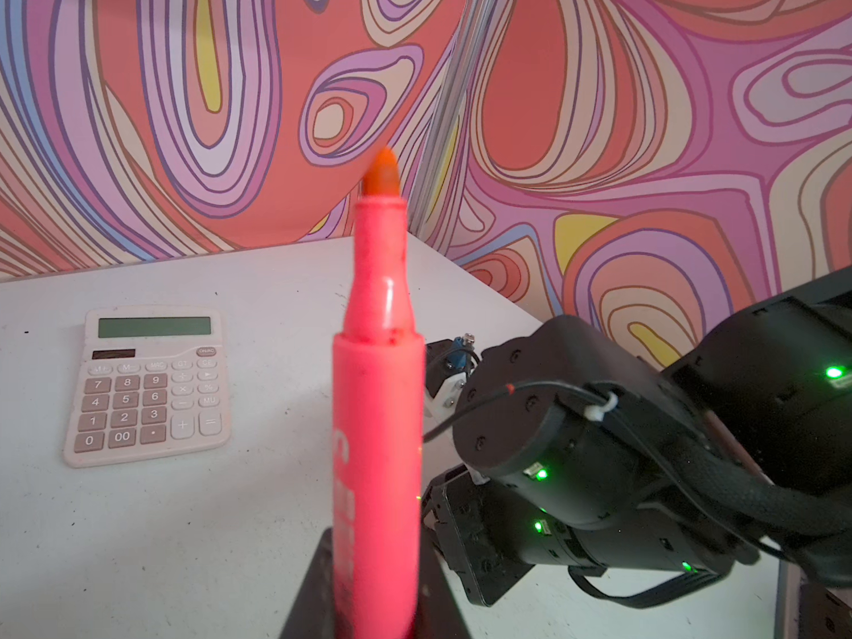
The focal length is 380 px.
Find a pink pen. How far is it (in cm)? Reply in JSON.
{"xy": [380, 345], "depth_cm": 5.4}
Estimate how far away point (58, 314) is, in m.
0.41
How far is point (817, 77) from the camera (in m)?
0.43
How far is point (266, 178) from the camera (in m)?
0.61
